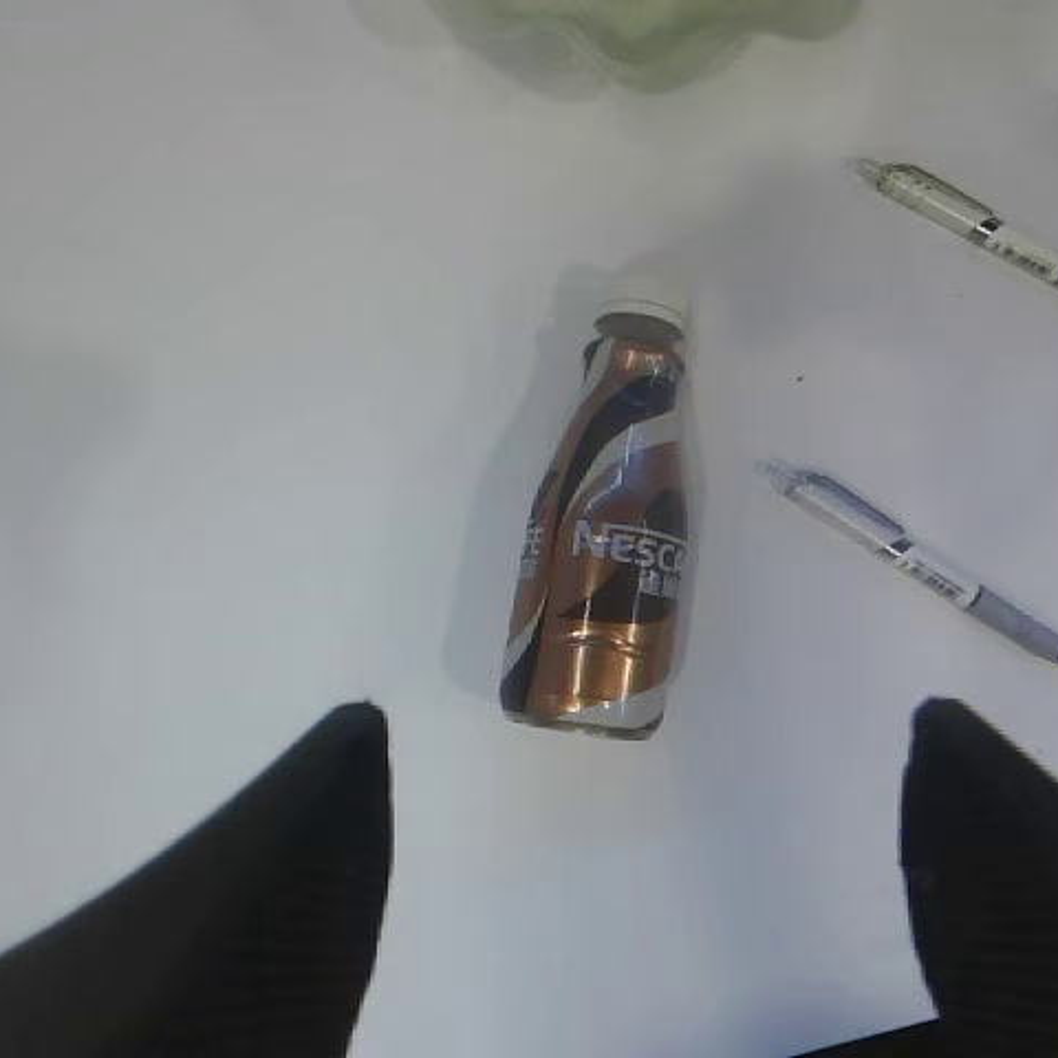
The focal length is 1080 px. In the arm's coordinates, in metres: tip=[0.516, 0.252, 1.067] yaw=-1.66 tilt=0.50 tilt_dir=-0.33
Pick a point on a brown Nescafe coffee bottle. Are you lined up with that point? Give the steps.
Brown Nescafe coffee bottle: pixel (596, 616)
Where the gripper would land: (546, 673)
Error right in the image ≈ 0.016 m
Error up in the image ≈ 0.019 m
Image right, in the arm's axes = (cos(yaw), sin(yaw)) = (cos(-1.66), sin(-1.66)) = (-0.089, -0.996)
Image up, in the arm's axes = (-sin(yaw), cos(yaw)) = (0.996, -0.089)
Move = error right * image right + error up * image up = 0.016 * (-0.089, -0.996) + 0.019 * (0.996, -0.089) = (0.018, -0.018) m
Goal = tip + move = (0.516, 0.252) + (0.018, -0.018) = (0.534, 0.234) m
Distance to move = sqrt(0.018^2 + (-0.018)^2) = 0.025 m
Lined up (within 0.02 m)? 0.025 >= 0.02, so no
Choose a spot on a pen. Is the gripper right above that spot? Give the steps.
Pen: pixel (909, 186)
Where the gripper would land: (546, 673)
Error right in the image ≈ 0.144 m
Error up in the image ≈ 0.193 m
Image right, in the arm's axes = (cos(yaw), sin(yaw)) = (cos(-1.66), sin(-1.66)) = (-0.089, -0.996)
Image up, in the arm's axes = (-sin(yaw), cos(yaw)) = (0.996, -0.089)
Move = error right * image right + error up * image up = 0.144 * (-0.089, -0.996) + 0.193 * (0.996, -0.089) = (0.179, -0.161) m
Goal = tip + move = (0.516, 0.252) + (0.179, -0.161) = (0.695, 0.091) m
Distance to move = sqrt(0.179^2 + (-0.161)^2) = 0.241 m
Lined up (within 0.02 m)? 0.241 >= 0.02, so no
